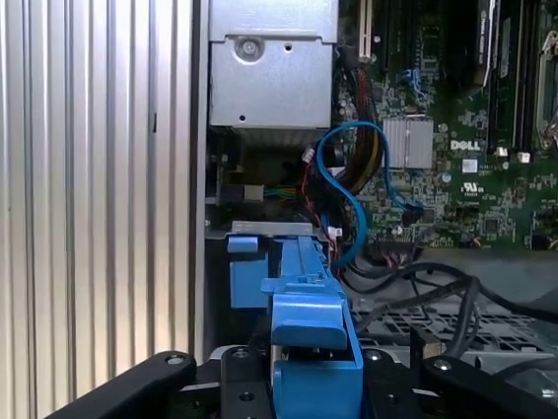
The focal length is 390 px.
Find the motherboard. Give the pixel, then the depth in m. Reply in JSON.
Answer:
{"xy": [465, 115], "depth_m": 0.345}

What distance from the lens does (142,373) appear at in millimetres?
99

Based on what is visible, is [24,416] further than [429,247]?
Yes

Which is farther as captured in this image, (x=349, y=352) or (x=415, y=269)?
(x=415, y=269)

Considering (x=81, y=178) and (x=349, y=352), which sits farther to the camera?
(x=81, y=178)

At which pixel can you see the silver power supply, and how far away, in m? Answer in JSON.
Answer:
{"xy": [273, 71], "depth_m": 0.201}

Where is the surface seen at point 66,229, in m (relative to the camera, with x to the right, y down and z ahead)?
(-0.206, 0.019, 0.370)

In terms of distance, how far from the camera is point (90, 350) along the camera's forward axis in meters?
0.380

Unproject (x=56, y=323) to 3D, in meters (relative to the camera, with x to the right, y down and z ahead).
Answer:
(-0.220, 0.113, 0.377)

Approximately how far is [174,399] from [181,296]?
0.287 meters

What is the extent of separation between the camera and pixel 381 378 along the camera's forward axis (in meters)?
0.102

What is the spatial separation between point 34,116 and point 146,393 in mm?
361

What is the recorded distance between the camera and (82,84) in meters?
0.361

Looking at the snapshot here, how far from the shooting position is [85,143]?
14.36 inches

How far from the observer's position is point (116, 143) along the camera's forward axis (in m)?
0.366

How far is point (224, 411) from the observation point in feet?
0.274

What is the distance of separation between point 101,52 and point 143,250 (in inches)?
7.55

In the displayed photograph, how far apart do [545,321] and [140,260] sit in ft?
1.154

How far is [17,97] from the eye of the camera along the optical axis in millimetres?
360
